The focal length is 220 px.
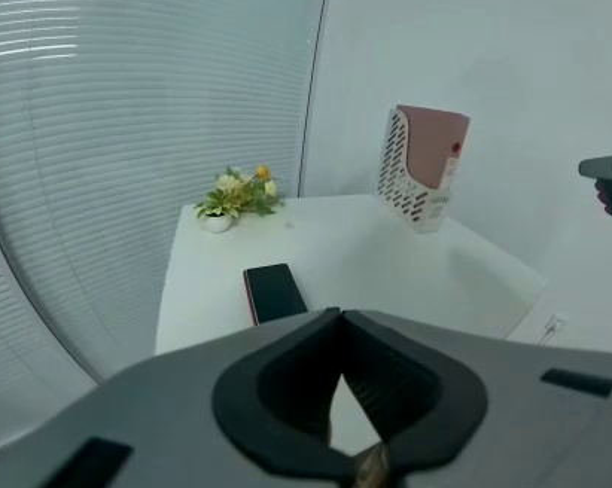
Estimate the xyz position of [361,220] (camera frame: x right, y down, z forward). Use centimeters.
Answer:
(14.7, -6.0, 58.7)

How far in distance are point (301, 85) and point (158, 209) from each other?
2.327 ft

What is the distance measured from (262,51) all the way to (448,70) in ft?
2.44

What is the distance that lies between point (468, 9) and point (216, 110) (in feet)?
3.50

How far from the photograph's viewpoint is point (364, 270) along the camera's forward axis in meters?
0.42

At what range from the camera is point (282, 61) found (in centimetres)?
67.3

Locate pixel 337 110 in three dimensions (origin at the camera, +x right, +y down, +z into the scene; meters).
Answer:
(0.139, -0.648, 0.963)

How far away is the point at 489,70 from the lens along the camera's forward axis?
51.9 cm

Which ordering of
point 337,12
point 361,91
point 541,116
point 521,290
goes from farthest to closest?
point 361,91 → point 337,12 → point 541,116 → point 521,290

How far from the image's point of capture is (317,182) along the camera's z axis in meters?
1.12

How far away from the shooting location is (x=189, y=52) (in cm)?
47.0

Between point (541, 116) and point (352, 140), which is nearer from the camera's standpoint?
point (541, 116)

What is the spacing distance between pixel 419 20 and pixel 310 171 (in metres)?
0.88

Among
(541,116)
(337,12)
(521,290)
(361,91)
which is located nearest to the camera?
(521,290)

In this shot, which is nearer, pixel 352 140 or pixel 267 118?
pixel 267 118

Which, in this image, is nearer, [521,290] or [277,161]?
[521,290]

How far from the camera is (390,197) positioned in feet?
2.21

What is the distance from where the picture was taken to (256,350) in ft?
0.25

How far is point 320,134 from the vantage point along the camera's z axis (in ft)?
3.19

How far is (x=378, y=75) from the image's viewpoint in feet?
2.73

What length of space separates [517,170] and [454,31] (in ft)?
2.08

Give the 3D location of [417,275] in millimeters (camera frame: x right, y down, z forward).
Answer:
(219, 70, 416)

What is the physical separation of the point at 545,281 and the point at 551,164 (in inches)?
19.58
